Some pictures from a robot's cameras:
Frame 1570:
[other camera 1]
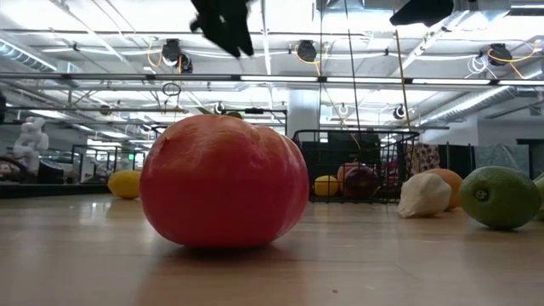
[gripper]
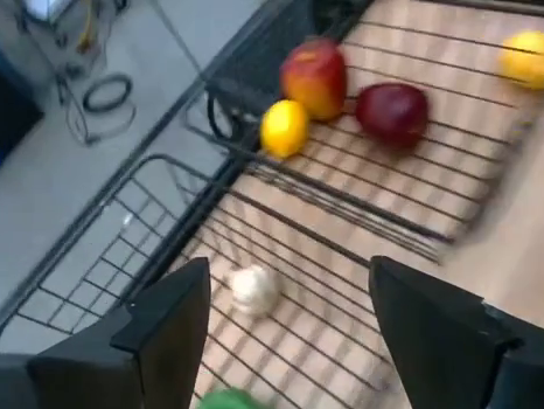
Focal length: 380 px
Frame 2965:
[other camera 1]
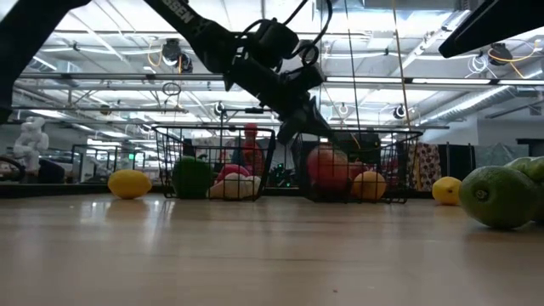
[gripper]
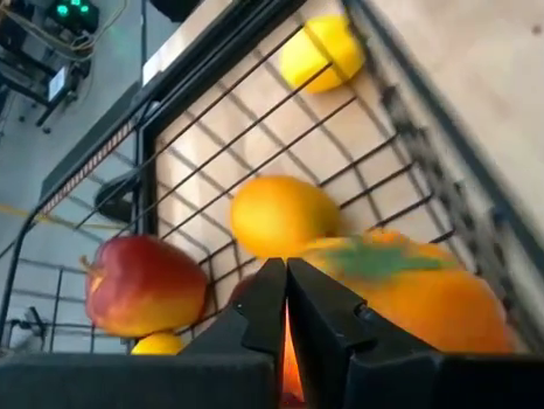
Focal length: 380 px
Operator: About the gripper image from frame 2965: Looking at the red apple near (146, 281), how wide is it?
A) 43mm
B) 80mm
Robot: B) 80mm
